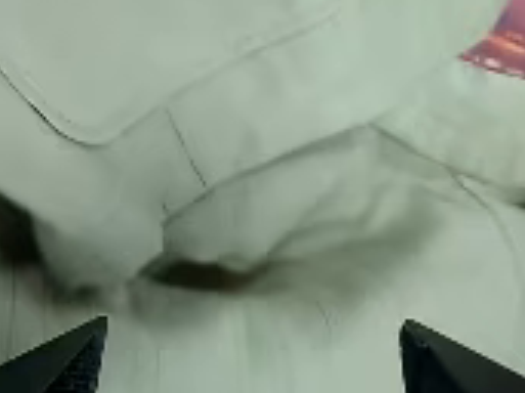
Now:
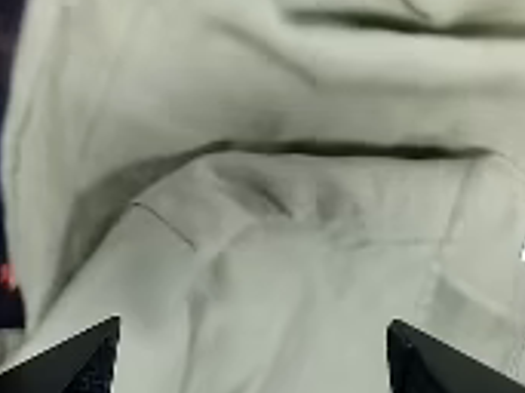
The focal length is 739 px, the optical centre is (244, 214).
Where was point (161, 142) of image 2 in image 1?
out of view
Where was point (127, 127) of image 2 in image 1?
out of view
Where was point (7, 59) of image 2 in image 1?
out of view
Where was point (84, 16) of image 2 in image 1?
out of view
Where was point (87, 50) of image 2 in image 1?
out of view
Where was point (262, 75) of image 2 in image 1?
out of view
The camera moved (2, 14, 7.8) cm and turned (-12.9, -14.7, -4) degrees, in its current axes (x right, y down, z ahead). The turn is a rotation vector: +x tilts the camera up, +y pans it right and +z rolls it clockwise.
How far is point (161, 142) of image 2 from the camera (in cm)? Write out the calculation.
Match in image 1: out of view, so can't triangulate
Estimated depth ≈ 23.9 cm
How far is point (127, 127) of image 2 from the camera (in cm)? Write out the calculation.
Match in image 1: out of view, so can't triangulate
Estimated depth ≈ 23.2 cm
